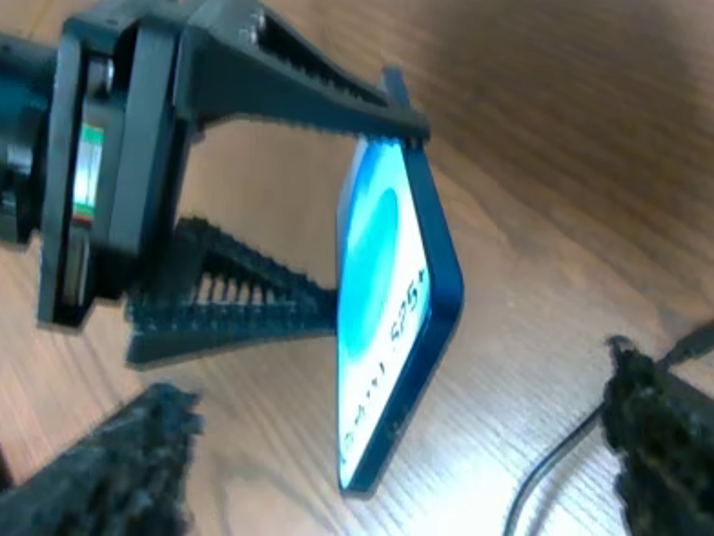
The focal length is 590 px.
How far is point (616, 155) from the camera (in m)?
0.293
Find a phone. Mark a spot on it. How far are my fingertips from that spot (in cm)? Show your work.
Where the fingertips would meet: at (374, 422), depth ~ 9.5 cm
Phone: at (399, 301), depth ~ 14.0 cm
Forward = object depth - fingertip depth = 14.0 - 9.5 = 4.5 cm
Right of the fingertips ~ 0.6 cm
Down from the fingertips ~ -1.2 cm
Distance = sqrt(forward**2 + right**2 + down**2) = sqrt(4.5**2 + 0.6**2 + (-1.2)**2) = 4.7 cm
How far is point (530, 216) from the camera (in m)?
0.308
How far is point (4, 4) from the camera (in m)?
0.693
